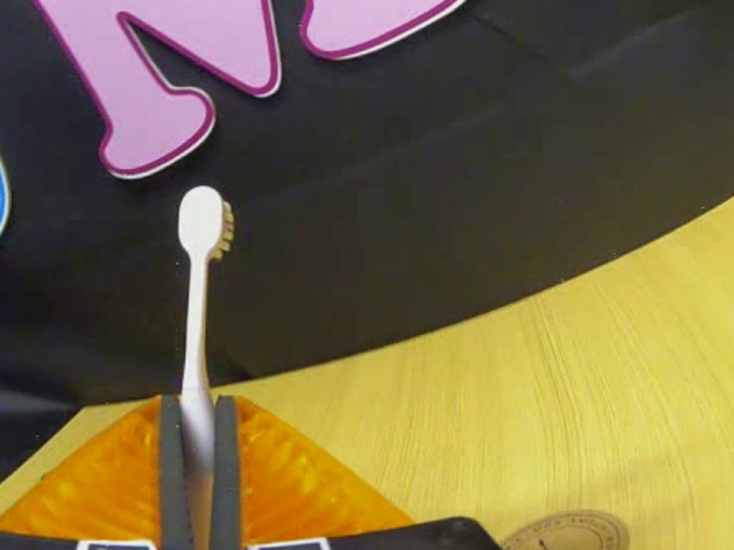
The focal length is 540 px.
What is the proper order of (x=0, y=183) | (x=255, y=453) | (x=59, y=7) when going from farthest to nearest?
(x=0, y=183) → (x=59, y=7) → (x=255, y=453)

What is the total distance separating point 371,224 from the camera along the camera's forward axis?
0.465 metres

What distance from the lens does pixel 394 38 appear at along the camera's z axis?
370 mm

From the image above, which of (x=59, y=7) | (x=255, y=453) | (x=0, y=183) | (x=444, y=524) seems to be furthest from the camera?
(x=0, y=183)

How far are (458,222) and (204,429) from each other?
0.369 m

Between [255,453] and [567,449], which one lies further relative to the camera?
[567,449]

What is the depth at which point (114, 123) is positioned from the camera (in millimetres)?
399

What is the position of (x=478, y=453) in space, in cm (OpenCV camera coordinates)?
(9.4, 15.3, 37.8)

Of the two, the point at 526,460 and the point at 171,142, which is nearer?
the point at 526,460

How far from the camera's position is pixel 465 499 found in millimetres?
343

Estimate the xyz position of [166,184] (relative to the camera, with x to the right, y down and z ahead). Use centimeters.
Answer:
(-17.6, -8.9, 43.7)

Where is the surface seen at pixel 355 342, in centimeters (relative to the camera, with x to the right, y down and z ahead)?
(-0.9, 7.9, 55.1)

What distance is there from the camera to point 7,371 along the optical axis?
0.601 metres

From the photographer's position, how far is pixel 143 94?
38.5cm

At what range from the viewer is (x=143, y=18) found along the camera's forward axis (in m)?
0.348

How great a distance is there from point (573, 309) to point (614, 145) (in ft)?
0.544

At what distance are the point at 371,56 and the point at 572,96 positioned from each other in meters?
0.176

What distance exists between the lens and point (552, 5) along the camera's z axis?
35.9 centimetres

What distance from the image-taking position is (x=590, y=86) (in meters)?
0.398

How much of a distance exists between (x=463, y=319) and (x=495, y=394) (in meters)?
0.123

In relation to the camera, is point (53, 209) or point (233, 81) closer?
point (233, 81)

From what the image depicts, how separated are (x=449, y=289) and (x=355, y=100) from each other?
22.1 centimetres

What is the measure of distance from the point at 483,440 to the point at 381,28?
14.23 inches
